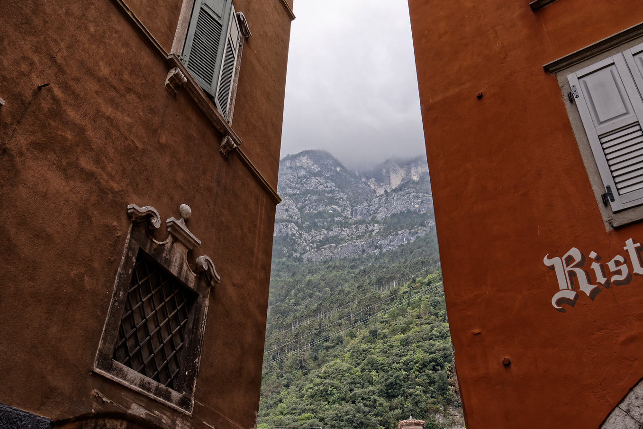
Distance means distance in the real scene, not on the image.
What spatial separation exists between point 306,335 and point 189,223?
2844 inches

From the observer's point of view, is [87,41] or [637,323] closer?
[637,323]

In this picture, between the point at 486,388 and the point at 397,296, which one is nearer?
the point at 486,388

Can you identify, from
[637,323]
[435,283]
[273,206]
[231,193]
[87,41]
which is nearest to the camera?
[637,323]

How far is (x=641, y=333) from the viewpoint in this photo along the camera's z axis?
4.00 metres

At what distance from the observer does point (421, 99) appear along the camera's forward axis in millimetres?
6517

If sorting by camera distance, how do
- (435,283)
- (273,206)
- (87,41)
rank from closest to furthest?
(87,41) < (273,206) < (435,283)

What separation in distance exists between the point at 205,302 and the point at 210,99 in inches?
99.0

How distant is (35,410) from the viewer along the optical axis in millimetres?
3635

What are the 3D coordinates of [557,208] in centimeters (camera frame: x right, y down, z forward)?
(219, -5, 482)

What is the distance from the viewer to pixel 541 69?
5594 mm

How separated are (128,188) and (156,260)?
2.42 ft

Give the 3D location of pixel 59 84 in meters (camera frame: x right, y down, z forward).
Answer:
(-2.20, -1.09, 4.42)

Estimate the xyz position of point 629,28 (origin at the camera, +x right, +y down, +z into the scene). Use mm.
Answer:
(3056, -1840, 5149)

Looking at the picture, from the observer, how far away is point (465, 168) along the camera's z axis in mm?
5632

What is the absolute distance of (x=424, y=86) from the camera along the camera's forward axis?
21.6 feet

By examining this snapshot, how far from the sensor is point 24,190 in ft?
12.7

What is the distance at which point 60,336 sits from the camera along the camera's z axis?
394cm

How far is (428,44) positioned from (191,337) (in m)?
4.64

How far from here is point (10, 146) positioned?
3838mm

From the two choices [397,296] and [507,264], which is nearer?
[507,264]

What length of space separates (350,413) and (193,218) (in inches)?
1698

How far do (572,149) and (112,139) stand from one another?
4.34 metres
